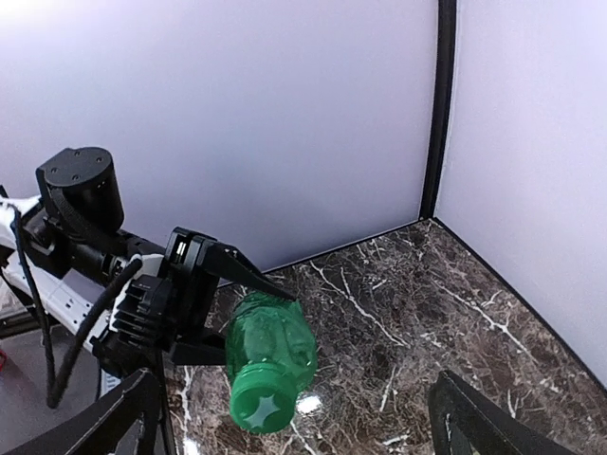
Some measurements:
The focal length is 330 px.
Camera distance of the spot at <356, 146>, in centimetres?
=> 65.8
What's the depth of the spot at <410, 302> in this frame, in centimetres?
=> 60.0
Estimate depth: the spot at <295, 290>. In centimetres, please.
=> 65.5
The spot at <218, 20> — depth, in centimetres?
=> 42.8
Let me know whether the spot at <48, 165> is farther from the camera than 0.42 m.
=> no
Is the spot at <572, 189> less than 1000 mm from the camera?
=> yes
